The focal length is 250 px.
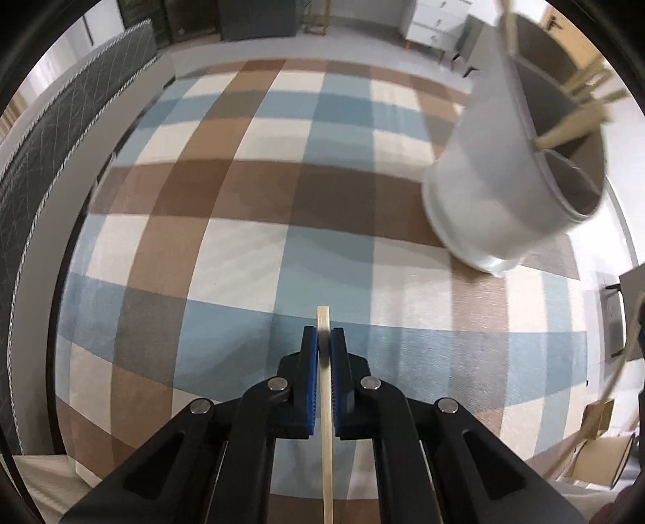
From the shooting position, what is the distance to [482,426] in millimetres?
52

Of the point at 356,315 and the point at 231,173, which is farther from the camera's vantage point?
the point at 231,173

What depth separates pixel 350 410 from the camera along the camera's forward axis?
67mm

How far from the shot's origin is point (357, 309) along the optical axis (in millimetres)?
160

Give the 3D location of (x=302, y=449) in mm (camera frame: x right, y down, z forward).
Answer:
(-12, 110, 129)

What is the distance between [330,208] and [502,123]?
133 mm

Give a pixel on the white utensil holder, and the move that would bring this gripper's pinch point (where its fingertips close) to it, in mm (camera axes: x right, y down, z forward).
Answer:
(484, 190), offset (92, -83, -17)

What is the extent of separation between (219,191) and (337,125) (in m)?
0.131

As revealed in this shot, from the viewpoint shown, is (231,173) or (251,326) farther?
(231,173)

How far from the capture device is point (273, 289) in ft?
0.527

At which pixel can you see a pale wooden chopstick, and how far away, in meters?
(326, 423), 0.116 meters

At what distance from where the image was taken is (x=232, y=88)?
235 millimetres

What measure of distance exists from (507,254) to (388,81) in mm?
287

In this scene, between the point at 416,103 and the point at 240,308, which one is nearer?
the point at 240,308

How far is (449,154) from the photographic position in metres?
0.137

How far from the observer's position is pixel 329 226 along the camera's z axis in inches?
6.99

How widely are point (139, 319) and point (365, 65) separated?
0.423 meters

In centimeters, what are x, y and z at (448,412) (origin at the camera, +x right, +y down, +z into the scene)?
(3.9, 4.2, 6.0)

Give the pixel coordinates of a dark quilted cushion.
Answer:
[60, 169]

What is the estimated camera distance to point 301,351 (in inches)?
3.80
